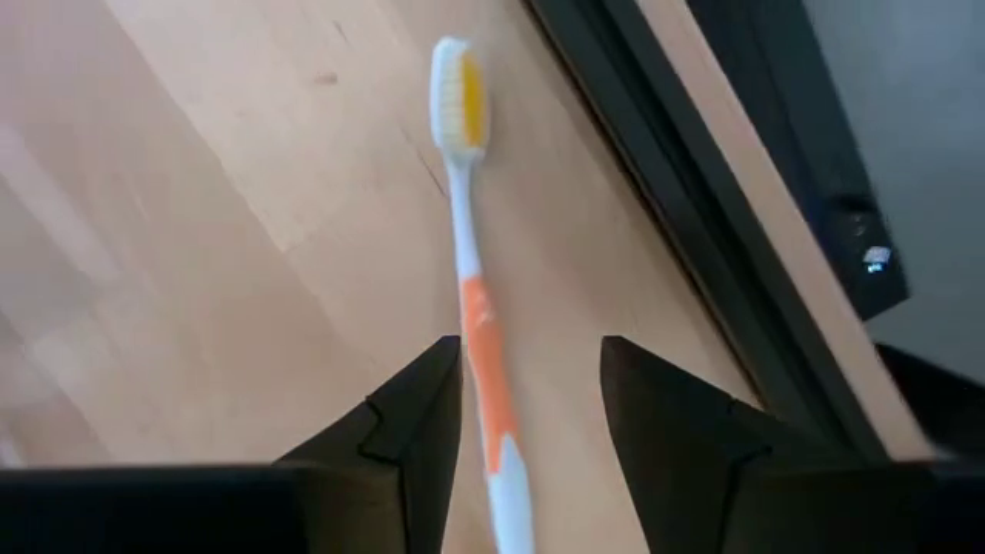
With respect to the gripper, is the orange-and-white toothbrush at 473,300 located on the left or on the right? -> Left, no doubt.
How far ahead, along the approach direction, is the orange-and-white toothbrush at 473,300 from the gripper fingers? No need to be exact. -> 4 cm.
